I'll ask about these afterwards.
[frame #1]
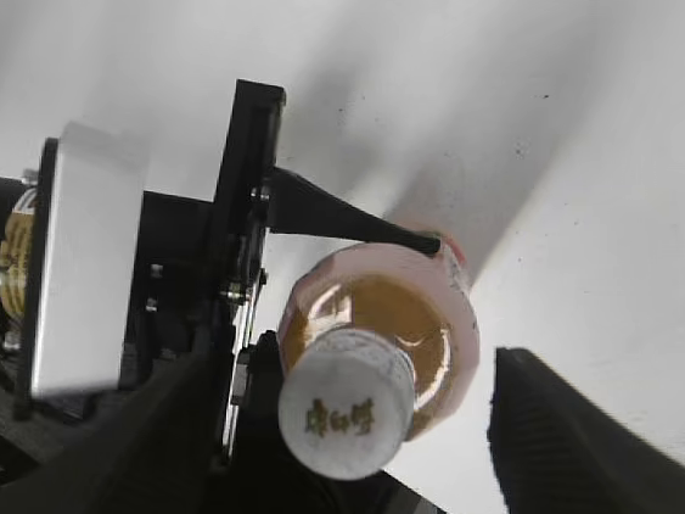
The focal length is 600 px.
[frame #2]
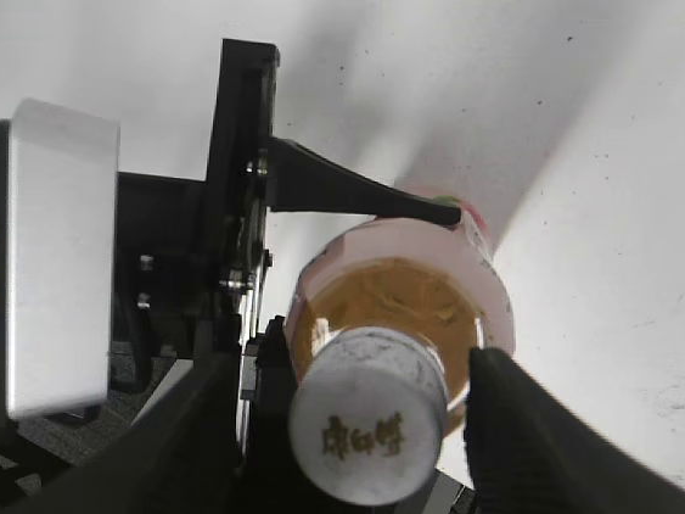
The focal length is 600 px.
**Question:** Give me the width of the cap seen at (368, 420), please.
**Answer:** 1.1in

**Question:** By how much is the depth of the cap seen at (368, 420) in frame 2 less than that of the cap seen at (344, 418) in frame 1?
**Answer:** 0.8in

